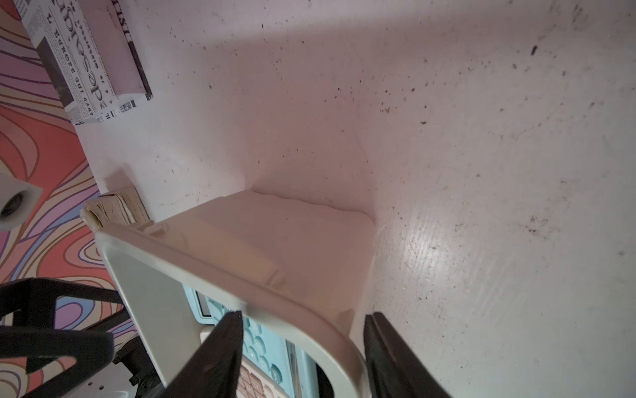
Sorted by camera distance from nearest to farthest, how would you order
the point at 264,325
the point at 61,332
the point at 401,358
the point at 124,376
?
the point at 401,358 < the point at 264,325 < the point at 61,332 < the point at 124,376

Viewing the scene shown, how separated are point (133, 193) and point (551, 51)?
1.822 feet

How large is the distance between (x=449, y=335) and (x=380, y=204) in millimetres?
145

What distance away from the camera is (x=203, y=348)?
71mm

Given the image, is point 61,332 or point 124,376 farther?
point 124,376

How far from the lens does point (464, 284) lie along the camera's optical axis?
19.8 centimetres

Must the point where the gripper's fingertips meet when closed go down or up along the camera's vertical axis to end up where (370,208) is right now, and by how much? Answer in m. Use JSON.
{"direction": "up", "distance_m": 0.042}

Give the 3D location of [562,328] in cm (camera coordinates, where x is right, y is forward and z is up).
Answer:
(20.0, 17.5, -9.4)

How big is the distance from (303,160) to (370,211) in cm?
8.2

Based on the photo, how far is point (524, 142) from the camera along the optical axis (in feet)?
0.48

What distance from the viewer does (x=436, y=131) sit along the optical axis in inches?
6.56

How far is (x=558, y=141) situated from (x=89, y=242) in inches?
32.71

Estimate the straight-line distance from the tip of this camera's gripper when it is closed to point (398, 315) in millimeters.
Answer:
191

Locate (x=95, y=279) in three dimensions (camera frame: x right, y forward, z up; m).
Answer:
(-0.557, 0.586, -0.199)

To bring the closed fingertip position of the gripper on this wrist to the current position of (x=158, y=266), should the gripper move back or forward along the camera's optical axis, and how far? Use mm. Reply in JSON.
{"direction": "forward", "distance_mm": 36}

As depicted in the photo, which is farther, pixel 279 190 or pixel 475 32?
pixel 279 190

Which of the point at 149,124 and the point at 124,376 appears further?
the point at 124,376

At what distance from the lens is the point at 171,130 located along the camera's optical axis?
313 millimetres

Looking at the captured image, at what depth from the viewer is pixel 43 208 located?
47.7 cm

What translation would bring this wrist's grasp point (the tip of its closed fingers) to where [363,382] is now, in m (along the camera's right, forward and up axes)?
(0.021, -0.011, -0.014)

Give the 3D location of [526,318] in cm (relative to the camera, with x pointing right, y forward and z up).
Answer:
(18.2, 18.4, -9.2)

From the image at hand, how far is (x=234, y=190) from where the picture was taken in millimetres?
295

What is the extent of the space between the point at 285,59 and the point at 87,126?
0.46 meters

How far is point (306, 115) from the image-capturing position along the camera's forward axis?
21.1 centimetres

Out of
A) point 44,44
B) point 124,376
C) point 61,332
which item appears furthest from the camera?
point 124,376

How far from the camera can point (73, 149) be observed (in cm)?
49.9

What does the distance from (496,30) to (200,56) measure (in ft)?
0.86
